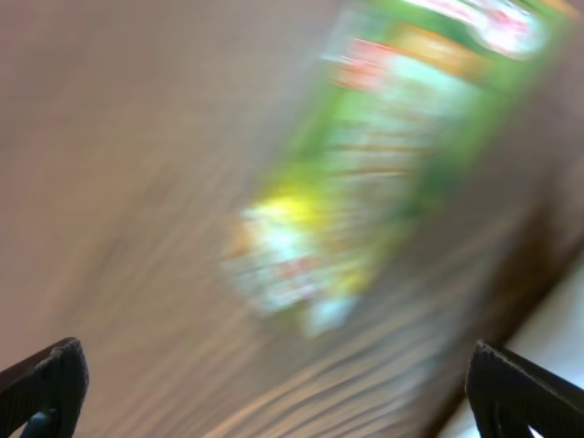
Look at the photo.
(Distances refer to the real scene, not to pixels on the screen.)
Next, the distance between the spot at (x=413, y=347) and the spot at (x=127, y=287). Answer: Close to 7 inches.
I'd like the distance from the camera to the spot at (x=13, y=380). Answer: Roughly 3 inches from the viewpoint.
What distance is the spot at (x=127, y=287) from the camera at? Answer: That's 9 inches.
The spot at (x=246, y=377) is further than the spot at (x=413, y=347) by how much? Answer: 1 inch, approximately.
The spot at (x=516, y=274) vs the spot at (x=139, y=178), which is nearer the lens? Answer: The spot at (x=516, y=274) sits closer.
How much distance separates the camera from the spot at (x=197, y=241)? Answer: The camera is 9 inches from the spot at (x=197, y=241).
